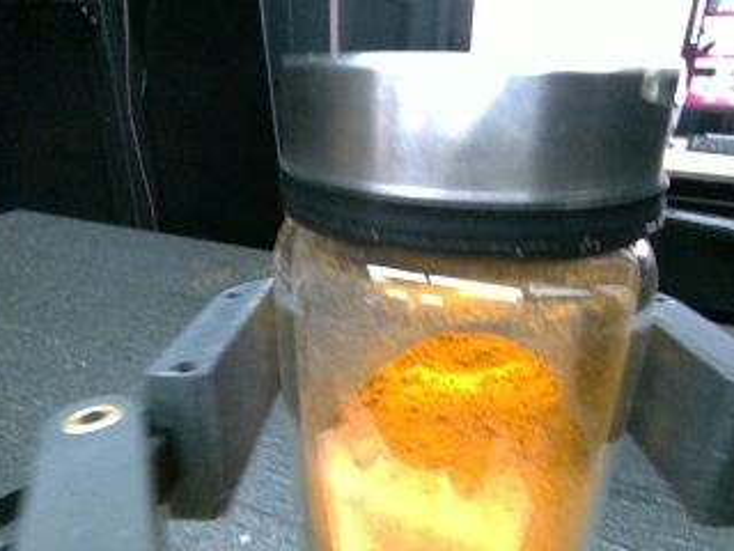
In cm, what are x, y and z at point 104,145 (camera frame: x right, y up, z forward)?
(-59.0, 29.3, 115.2)

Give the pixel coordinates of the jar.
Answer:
[459,458]

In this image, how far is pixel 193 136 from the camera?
1214mm

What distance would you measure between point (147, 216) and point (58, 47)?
1.295 ft

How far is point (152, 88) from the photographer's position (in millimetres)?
1198

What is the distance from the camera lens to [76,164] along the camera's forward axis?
1.106m

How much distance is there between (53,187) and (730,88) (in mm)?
1692

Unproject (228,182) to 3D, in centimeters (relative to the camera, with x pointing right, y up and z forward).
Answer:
(-33.5, 22.6, 123.0)

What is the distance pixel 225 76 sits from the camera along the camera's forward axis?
1132 millimetres

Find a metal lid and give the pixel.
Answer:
[471,127]

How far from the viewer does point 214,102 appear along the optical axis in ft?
3.817

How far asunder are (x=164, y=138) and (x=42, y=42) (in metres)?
0.300

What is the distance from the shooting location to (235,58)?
1109 mm

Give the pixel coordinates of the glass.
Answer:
[459, 379]

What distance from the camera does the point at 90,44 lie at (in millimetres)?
1085

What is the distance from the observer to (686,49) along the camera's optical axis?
1.300 metres

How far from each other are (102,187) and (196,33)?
40.4 centimetres
